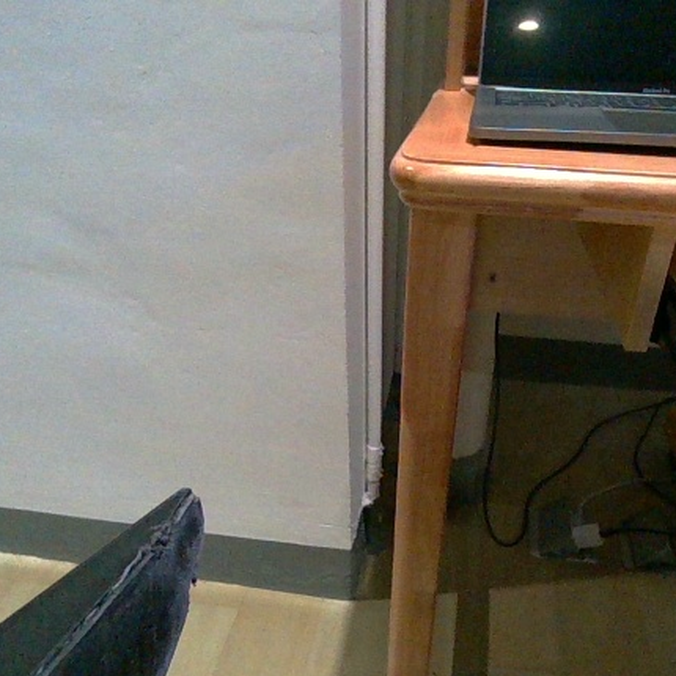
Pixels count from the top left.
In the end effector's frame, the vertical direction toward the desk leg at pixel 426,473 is down.
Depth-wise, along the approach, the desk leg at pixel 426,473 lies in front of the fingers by 281 mm.
